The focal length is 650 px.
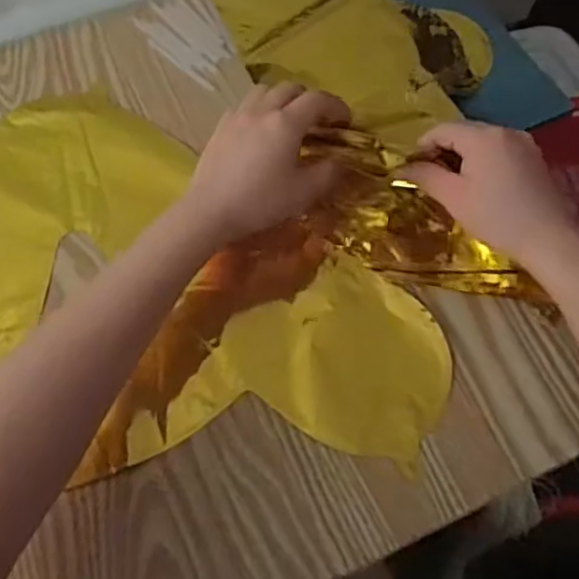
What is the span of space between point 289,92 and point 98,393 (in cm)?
20.6

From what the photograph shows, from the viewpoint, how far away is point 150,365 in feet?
1.394

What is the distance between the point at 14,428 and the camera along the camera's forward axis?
30.2cm

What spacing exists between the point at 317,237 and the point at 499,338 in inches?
5.40

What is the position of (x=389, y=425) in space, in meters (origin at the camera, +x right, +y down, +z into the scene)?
(0.057, 0.074, 0.415)

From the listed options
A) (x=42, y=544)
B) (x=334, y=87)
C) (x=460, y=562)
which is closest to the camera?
(x=42, y=544)

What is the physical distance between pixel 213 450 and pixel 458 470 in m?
0.141

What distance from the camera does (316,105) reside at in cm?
39.3

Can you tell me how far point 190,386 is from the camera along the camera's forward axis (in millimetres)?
423

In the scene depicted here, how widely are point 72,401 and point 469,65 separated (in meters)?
0.412

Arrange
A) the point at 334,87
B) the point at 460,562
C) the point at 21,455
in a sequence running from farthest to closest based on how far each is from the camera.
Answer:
the point at 460,562
the point at 334,87
the point at 21,455

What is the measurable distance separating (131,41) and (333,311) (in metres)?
0.284

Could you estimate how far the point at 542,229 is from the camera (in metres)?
0.387

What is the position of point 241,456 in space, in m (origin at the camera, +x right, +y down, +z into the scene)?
(-0.030, 0.092, 0.409)

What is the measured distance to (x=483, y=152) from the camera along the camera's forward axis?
1.282 feet

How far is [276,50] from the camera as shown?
1.723 feet

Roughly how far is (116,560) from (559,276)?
291 mm

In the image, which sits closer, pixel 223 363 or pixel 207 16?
pixel 223 363

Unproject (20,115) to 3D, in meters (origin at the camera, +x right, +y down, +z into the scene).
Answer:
(-0.213, -0.137, 0.483)

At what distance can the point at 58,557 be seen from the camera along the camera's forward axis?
0.383 m

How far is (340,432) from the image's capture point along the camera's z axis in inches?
16.28

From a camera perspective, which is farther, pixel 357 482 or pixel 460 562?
pixel 460 562

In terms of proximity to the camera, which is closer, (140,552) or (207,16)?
(140,552)
